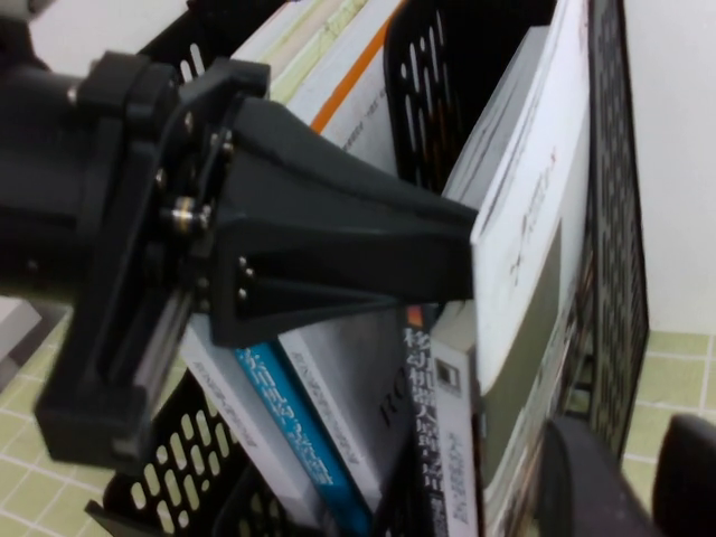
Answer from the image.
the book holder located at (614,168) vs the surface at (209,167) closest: The surface at (209,167).
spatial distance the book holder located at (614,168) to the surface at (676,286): 6.9 inches.
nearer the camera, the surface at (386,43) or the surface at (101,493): The surface at (386,43).
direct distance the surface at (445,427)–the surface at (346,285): 2.5 inches.
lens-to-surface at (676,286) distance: 17.3 inches.
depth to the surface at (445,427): 8.3 inches.
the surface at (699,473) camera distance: 4.0 inches.
